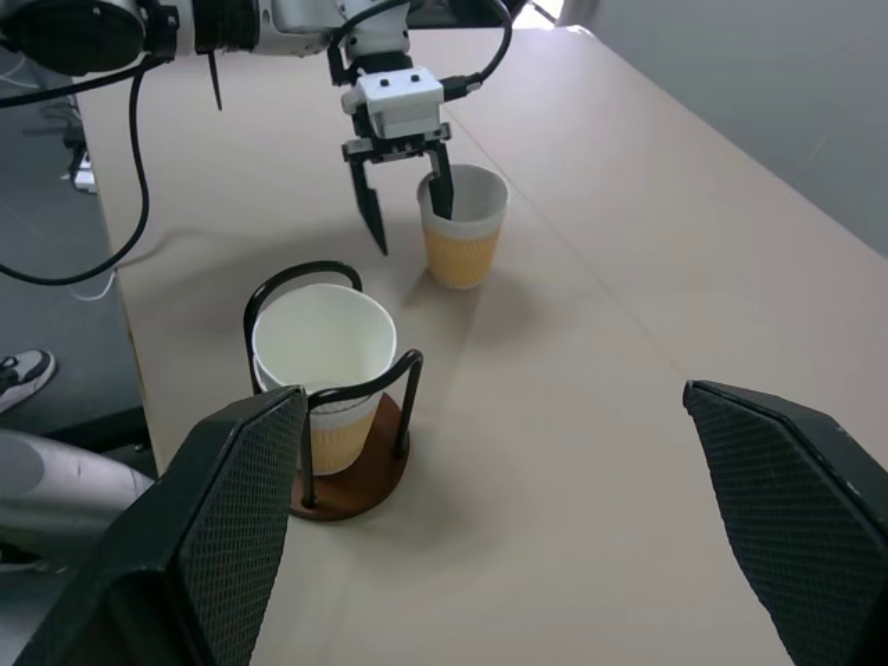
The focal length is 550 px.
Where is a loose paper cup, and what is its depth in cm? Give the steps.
Pixel: (462, 235)
Endpoints: (463, 164), (463, 289)
Apparent span = 289 - 164 = 125 px
Physical span: about 10.6 cm
Depth = focal length * physical span / apparent span = 550 * 10.6 / 125 = 46.6 cm
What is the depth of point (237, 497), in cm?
7.2
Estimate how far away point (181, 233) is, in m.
0.467
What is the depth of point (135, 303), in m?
0.411
